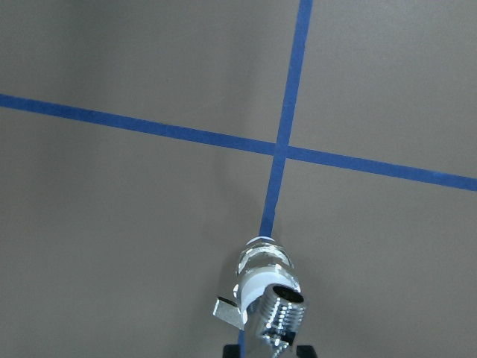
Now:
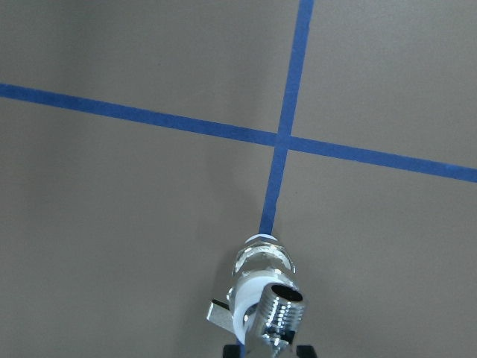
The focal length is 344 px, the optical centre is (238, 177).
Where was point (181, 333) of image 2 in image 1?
[187, 329]
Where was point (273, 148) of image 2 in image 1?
[272, 156]
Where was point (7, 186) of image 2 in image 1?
[26, 192]
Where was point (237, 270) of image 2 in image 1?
[240, 270]
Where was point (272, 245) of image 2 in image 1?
[272, 246]
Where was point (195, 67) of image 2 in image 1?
[200, 82]
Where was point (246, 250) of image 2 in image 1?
[248, 251]
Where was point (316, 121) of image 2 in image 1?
[312, 132]
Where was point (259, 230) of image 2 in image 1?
[260, 233]
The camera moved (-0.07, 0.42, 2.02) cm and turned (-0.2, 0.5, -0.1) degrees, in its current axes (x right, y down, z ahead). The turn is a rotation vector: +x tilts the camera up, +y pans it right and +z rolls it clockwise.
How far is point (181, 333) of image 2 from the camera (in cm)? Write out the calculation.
Same point in image 1: (187, 329)
Lens distortion: small
Without the rotation = (187, 329) rotated by (0.2, -0.5, 0.1) degrees = (184, 328)
Shift in y = 328 - 333 = -5 px, too small to triangulate
Depth by eye: about 27.1 cm
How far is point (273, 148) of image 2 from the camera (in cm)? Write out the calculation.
Same point in image 1: (272, 156)
Lens distortion: small
Without the rotation = (272, 156) rotated by (0.2, -0.5, 0.1) degrees = (269, 155)
Shift in y = 155 - 148 = 7 px, too small to triangulate
Depth by eye: about 25.3 cm
